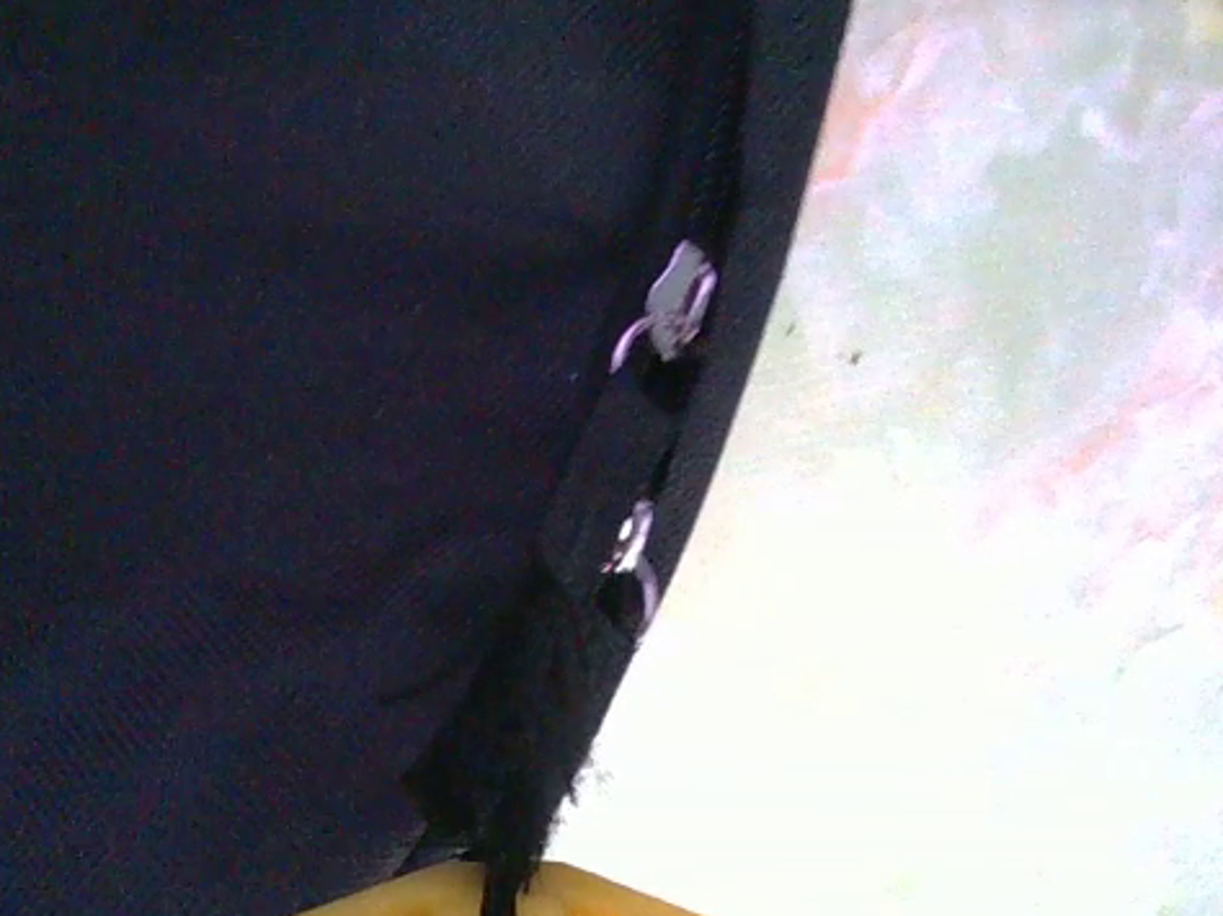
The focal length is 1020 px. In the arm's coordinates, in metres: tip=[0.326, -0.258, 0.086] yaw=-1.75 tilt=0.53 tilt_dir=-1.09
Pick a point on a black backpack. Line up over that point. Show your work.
Black backpack: at (215, 326)
Spot straight below the gripper: (329, 657)
Offset right in the image ≈ -0.014 m
Offset up in the image ≈ 0.048 m
Image right, in the arm's axes = (cos(yaw), sin(yaw)) = (cos(-1.75), sin(-1.75)) = (-0.178, -0.984)
Image up, in the arm's axes = (-sin(yaw), cos(yaw)) = (0.984, -0.178)
Move = offset right · image right + offset up · image up = -0.014 · (-0.178, -0.984) + 0.048 · (0.984, -0.178) = (0.050, 0.005) m
New position = tip + move = (0.326, -0.258) + (0.050, 0.005) = (0.376, -0.253) m
Distance to move = √(0.050² + 0.005²) = 0.050 m
Lined up to begin with (within 0.02 m)? 0.050 ≥ 0.02, so no
